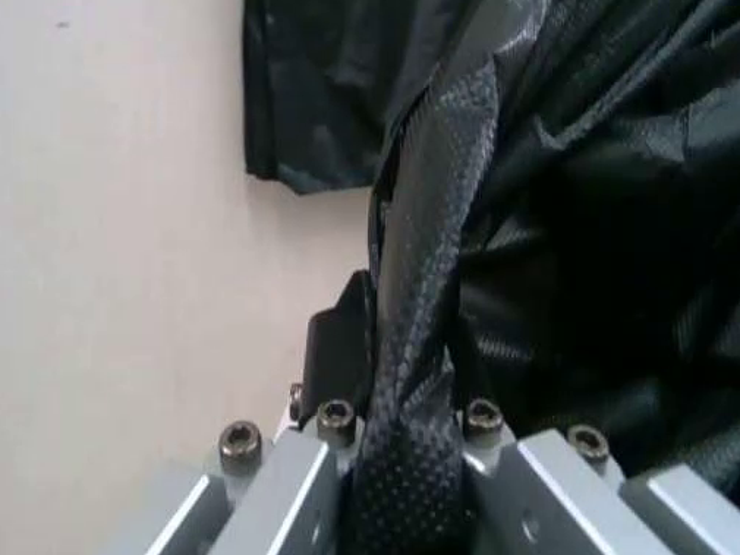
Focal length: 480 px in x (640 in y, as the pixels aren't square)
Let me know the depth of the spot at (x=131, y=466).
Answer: Around 17.8 in.
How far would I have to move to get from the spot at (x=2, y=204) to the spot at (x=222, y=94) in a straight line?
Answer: Around 7.5 in.
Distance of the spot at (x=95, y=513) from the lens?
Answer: Around 17.8 in.
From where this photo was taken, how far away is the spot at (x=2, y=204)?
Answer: Around 14.5 in.
